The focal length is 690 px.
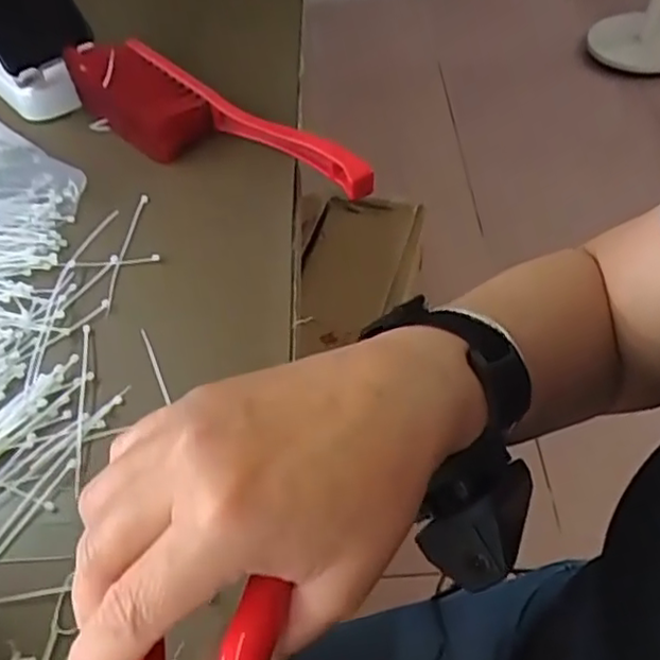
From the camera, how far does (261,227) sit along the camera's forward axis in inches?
23.12

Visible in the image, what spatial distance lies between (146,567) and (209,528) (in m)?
0.02

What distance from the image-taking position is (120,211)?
535 mm

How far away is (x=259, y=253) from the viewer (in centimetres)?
60.6

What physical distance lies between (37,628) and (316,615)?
7.20 inches

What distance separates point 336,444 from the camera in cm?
19.8

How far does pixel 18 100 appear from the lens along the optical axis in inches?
23.92

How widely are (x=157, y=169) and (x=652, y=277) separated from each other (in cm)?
37.7

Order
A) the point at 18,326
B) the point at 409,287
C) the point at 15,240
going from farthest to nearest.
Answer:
the point at 409,287
the point at 15,240
the point at 18,326

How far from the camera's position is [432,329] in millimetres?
255

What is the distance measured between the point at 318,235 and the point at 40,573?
31.84 inches

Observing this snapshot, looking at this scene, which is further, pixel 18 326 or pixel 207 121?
pixel 207 121

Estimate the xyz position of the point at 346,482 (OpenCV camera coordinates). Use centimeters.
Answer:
(0.5, 4.4, 19.8)

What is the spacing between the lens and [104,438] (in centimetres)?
38.8

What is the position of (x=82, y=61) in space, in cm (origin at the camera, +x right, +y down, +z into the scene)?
(-20.2, -21.9, 56.4)

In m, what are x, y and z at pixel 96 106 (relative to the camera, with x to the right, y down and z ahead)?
(-0.194, -0.185, 0.575)

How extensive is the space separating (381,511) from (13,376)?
29.8 cm

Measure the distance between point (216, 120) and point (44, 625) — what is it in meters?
0.38

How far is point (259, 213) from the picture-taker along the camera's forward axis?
577 mm

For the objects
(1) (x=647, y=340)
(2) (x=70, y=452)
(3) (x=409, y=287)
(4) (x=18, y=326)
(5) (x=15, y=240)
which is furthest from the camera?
(3) (x=409, y=287)

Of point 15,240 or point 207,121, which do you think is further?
point 207,121

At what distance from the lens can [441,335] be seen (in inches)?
9.95

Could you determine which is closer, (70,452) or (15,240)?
(70,452)
